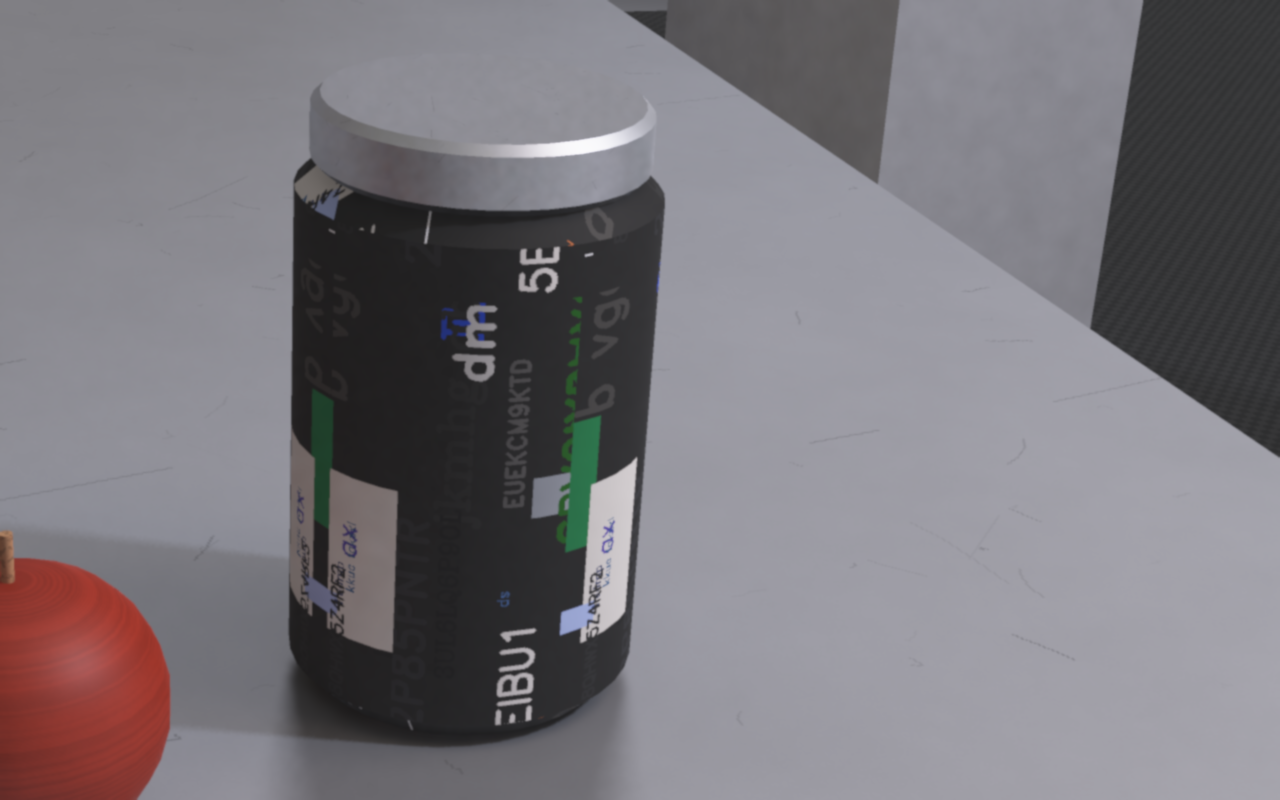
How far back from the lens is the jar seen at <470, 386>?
0.457 m
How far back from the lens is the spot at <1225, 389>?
3.200 m
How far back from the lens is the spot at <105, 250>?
0.761 m
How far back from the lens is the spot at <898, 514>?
0.615 m
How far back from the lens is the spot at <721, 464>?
0.637 m
